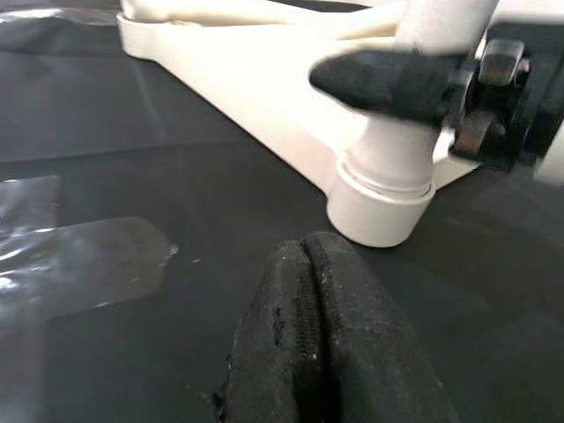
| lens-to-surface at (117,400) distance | 4.9 inches |
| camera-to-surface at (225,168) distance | 9.7 inches |
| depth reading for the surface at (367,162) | 7.4 inches |
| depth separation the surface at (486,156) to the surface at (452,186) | 4.8 inches |
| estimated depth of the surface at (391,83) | 5.8 inches |
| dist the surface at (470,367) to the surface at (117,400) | 5.6 inches |
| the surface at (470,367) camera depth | 6.2 inches |
